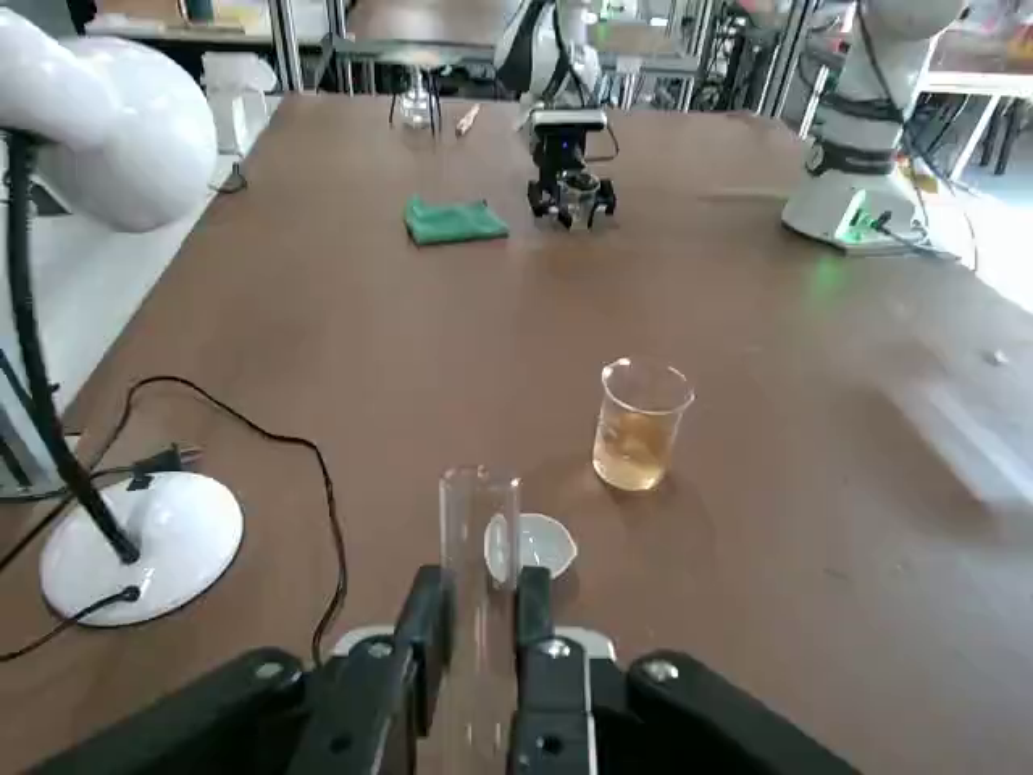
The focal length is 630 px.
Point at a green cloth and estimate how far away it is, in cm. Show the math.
Pixel: (436, 225)
Endpoints: (405, 221), (501, 221)
Size in the image = 501 - 405 = 96 px
Actual size: about 14.4 cm
Depth = focal length * actual size / size in the image = 630 * 14.4 / 96 = 94.5 cm
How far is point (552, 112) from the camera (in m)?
0.952
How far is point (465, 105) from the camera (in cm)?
146.0
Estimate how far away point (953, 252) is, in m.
0.993
